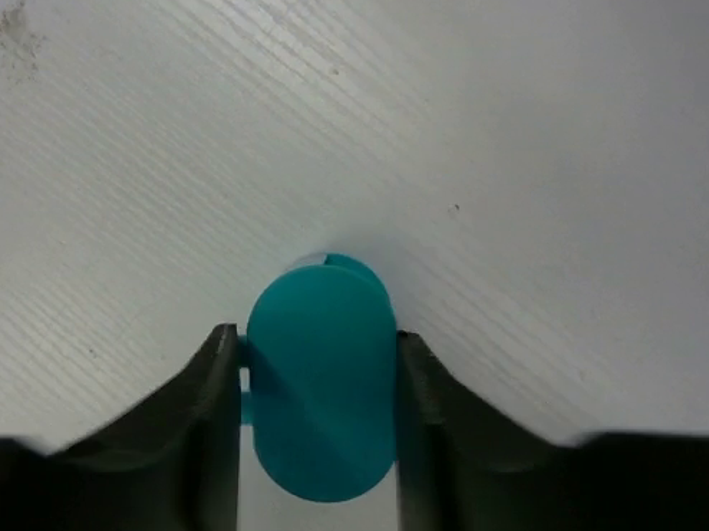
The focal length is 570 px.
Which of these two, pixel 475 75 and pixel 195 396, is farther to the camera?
pixel 475 75

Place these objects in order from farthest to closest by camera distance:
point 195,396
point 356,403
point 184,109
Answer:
1. point 184,109
2. point 356,403
3. point 195,396

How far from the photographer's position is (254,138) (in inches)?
6.55

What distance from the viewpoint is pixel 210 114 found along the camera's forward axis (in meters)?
0.17

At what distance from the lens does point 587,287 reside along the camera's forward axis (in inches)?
6.86

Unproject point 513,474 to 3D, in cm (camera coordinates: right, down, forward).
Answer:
(1.3, 1.7, 4.6)

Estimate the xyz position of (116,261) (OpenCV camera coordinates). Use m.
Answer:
(-0.073, -0.001, 0.170)

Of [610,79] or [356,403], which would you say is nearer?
[356,403]

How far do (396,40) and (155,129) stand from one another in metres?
0.08

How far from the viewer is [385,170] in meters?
0.17

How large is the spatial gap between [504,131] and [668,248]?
6.1cm

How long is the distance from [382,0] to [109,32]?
8.0cm

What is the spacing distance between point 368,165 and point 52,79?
98 mm

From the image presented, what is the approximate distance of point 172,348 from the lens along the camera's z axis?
6.82 inches

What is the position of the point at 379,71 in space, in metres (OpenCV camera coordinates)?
(0.007, -0.057, 0.165)

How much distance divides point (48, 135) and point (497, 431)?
0.15 meters

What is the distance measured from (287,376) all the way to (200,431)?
0.175 ft

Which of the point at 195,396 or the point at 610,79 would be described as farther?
the point at 610,79

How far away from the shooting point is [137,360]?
17.4cm

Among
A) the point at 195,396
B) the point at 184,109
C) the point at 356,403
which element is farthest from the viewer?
the point at 184,109

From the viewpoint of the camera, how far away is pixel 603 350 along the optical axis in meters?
0.18

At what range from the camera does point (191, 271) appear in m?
0.17

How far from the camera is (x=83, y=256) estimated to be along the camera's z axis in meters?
0.17
